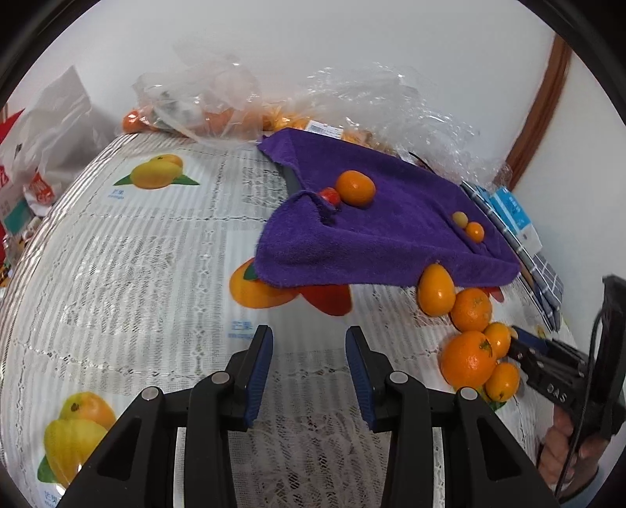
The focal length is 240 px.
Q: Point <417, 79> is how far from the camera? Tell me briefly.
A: The depth of point <417, 79> is 0.351 metres.
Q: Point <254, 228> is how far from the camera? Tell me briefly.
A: The depth of point <254, 228> is 0.180 metres.
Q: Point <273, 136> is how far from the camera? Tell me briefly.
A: The depth of point <273, 136> is 0.254 metres.
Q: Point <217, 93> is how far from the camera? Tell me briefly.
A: The depth of point <217, 93> is 0.194 metres.
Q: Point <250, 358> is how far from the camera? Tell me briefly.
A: The depth of point <250, 358> is 0.086 metres.
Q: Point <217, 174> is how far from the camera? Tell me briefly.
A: The depth of point <217, 174> is 0.217 metres.
